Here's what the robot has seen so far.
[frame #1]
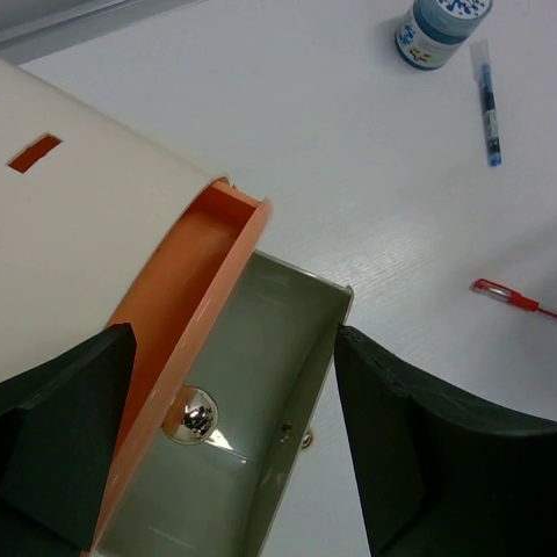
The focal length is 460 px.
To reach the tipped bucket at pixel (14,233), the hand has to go left.
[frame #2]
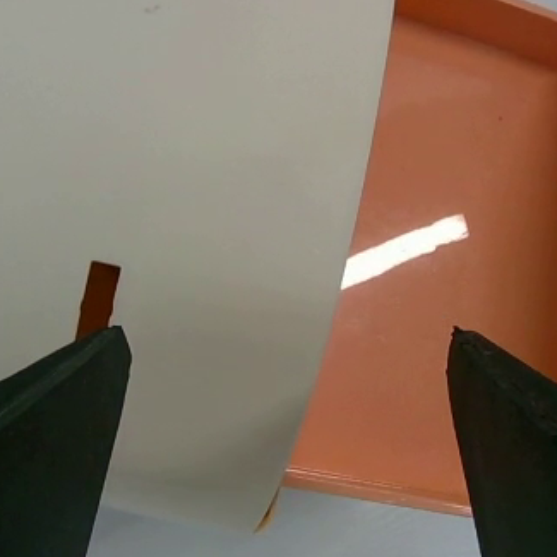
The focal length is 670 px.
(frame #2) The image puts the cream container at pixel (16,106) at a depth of 157 millimeters.
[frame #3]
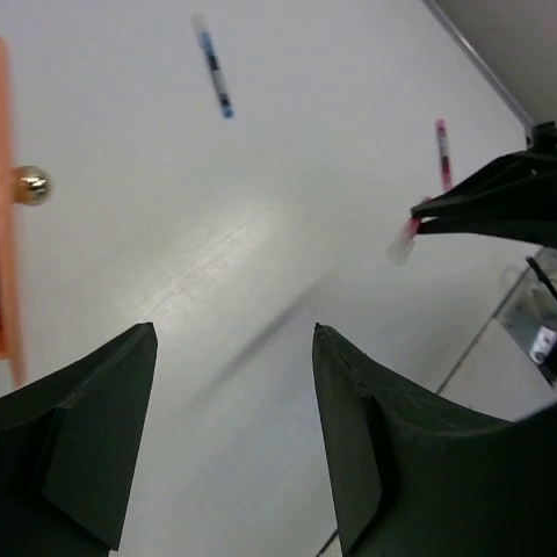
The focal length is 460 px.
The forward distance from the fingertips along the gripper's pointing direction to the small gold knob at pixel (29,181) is 122 millimeters.
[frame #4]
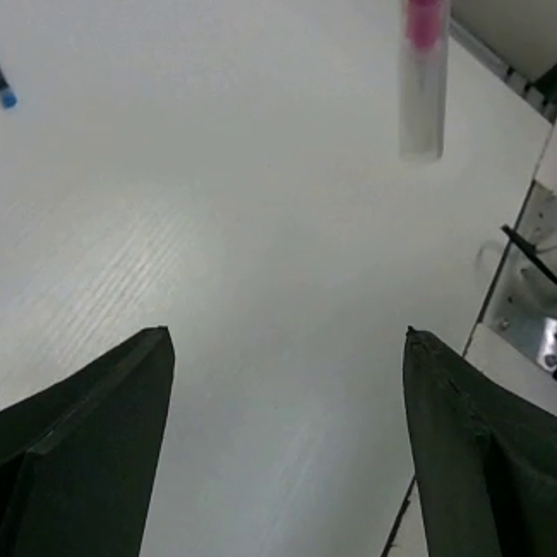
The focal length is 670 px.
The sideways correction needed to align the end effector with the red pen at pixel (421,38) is 31 millimeters right.
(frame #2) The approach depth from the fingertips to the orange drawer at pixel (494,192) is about 109 millimeters.
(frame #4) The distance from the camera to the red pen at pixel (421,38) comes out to 147 millimeters.
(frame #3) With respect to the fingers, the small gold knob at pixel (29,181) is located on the left.
